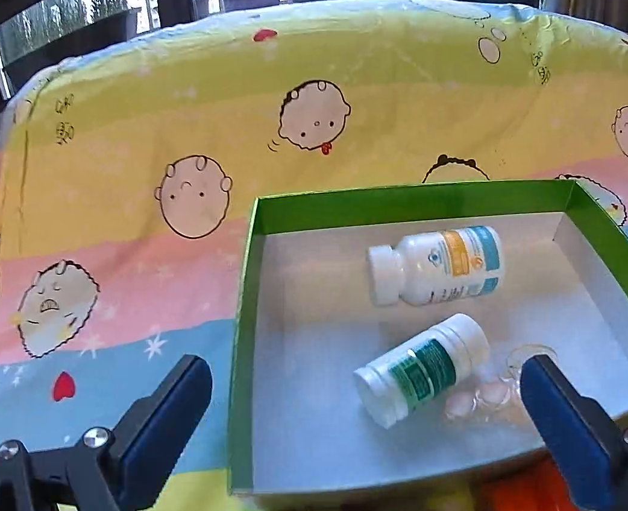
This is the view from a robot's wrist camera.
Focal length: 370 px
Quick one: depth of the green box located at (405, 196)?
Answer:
0.271 m
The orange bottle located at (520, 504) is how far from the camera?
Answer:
0.125 m
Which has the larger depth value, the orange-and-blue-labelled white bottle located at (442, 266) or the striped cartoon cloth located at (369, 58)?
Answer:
the striped cartoon cloth
